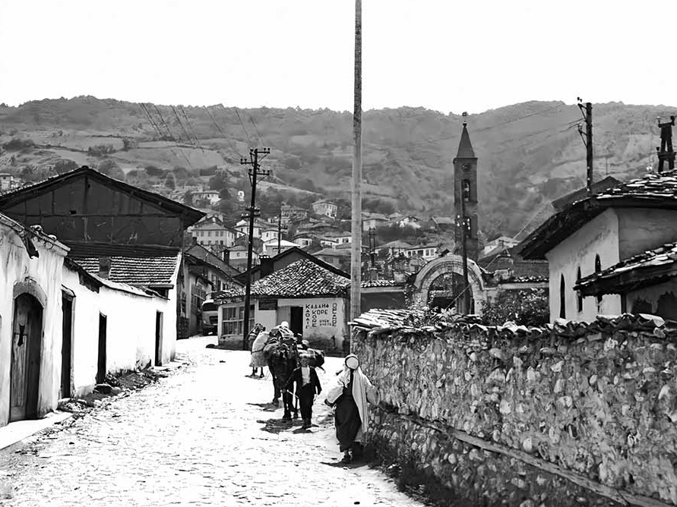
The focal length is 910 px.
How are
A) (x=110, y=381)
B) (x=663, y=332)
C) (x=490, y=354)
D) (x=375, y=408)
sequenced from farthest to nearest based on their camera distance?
(x=110, y=381) > (x=375, y=408) > (x=490, y=354) > (x=663, y=332)

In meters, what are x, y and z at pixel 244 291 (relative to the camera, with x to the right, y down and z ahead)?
(-5.21, 2.12, 50.16)

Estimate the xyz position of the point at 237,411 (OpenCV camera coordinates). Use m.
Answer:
(-2.13, 3.34, 19.13)

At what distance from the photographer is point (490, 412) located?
31.2 ft

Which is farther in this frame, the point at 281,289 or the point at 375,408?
the point at 281,289

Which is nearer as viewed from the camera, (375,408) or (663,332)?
(663,332)

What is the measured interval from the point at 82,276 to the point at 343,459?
9042 mm

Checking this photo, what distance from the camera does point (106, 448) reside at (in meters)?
13.8

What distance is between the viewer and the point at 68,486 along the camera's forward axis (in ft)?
35.4

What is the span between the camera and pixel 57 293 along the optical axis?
695 inches

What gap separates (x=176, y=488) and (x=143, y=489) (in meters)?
0.39

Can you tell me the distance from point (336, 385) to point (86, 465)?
12.2 ft

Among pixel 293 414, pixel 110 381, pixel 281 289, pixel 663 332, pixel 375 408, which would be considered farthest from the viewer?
pixel 281 289

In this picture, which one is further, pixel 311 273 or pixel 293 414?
pixel 311 273

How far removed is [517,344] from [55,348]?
11.3 metres

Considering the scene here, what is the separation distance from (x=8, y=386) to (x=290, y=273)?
3401cm

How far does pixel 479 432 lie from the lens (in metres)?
9.75

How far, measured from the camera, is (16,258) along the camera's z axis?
1503cm

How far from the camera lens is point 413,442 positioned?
12.0 metres

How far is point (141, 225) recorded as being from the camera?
39.9m

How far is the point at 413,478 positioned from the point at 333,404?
249 cm

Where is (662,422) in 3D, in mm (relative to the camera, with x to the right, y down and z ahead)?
(2275, 1188, 6344)

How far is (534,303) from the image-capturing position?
3321cm
